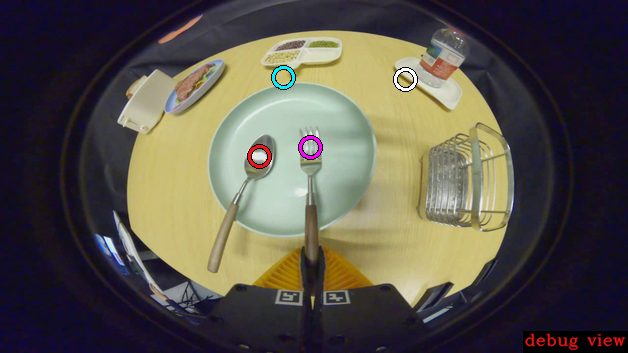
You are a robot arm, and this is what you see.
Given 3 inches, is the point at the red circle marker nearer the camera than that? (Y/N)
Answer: N
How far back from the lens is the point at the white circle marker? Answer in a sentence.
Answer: It's about 7.8 inches away.
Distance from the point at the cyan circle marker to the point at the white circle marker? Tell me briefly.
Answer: Straight line: 8.9 inches.
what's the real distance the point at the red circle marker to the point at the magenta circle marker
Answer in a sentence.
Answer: It comes to 2.5 inches.
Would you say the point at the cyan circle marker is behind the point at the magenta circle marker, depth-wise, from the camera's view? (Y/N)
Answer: Y
